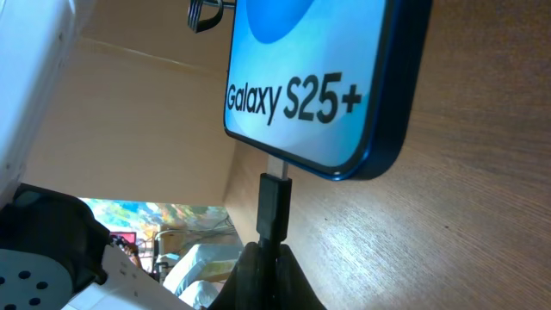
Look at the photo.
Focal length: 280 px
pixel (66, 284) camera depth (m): 0.202
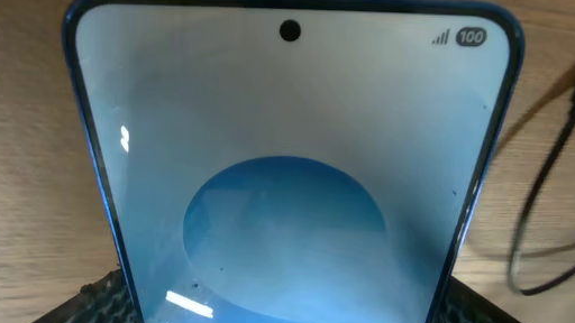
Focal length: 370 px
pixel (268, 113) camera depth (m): 0.065
